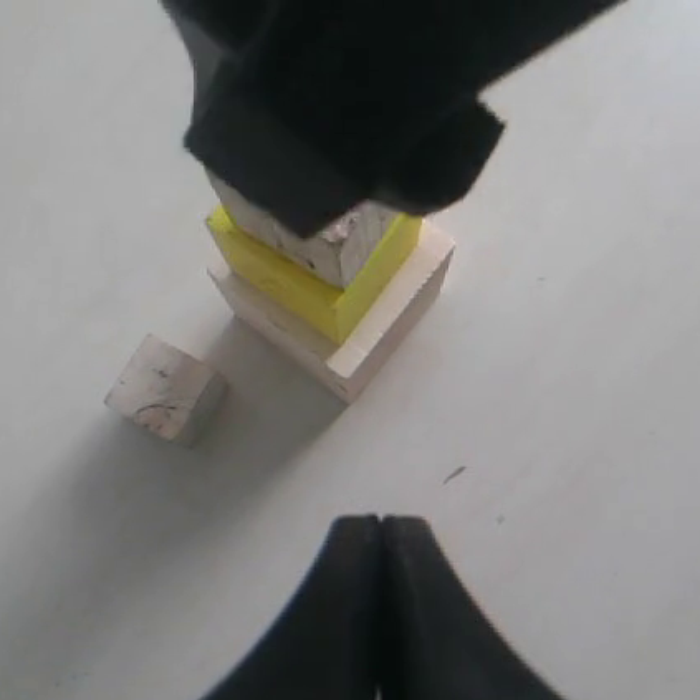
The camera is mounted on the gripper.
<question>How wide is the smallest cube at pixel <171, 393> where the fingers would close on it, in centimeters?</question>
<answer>roughly 4.7 centimeters</answer>
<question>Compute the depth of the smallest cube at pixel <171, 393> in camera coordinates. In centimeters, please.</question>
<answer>roughly 38.5 centimeters</answer>
